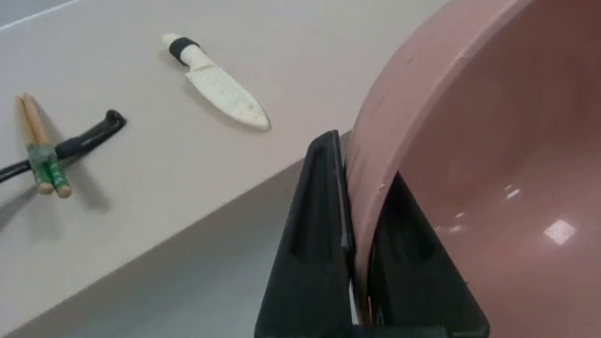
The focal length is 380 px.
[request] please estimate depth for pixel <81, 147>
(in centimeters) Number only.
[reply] 28.2
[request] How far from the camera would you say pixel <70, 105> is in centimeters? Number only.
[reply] 34.4
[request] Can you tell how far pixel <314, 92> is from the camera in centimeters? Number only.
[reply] 29.7
